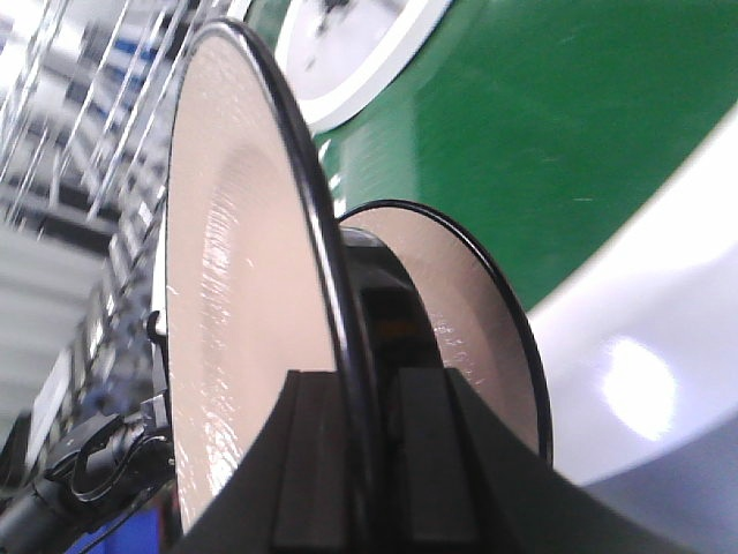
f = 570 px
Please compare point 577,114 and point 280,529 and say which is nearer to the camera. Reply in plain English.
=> Pretty sure it's point 280,529.
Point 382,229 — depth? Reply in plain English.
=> It's roughly 0.258 meters from the lens.
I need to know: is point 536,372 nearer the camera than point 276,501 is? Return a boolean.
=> false
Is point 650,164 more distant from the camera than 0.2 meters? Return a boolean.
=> true
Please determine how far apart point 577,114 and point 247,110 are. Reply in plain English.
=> Somewhere around 0.417 meters.
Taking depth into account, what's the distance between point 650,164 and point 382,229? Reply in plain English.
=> That's roughly 0.271 meters.
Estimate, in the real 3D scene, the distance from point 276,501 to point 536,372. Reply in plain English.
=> 0.153 meters
